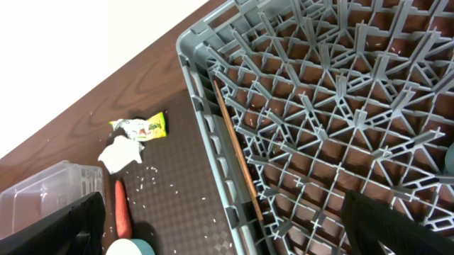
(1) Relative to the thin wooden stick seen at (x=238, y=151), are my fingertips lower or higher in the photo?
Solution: Lower.
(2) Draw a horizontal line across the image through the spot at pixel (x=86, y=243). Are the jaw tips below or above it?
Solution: Above.
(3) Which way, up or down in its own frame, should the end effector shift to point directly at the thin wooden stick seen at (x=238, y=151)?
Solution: Down.
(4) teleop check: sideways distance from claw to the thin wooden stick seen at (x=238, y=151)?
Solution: Right: 0.023 metres.
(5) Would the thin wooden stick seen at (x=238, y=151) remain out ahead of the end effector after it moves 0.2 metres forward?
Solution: Yes.
